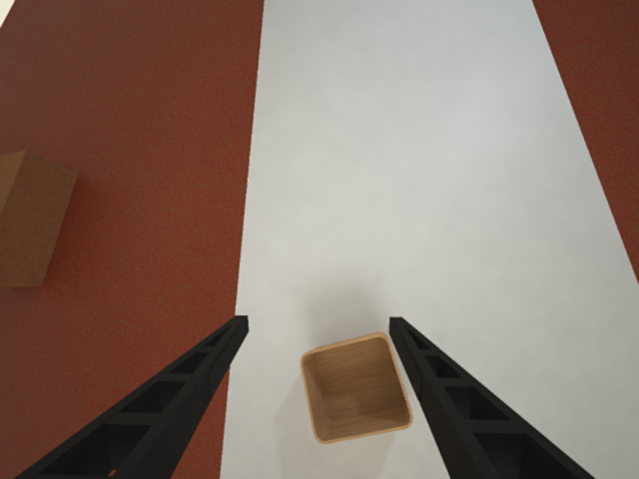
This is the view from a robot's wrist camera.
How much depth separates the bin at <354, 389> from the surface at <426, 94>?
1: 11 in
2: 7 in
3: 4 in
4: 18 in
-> 3: 4 in
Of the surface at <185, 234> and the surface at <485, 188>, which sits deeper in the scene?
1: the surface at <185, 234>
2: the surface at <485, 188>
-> 1: the surface at <185, 234>
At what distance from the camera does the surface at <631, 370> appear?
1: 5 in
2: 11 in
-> 2: 11 in
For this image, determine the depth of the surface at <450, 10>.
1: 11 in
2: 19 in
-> 2: 19 in
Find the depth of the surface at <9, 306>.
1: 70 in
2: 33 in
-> 1: 70 in
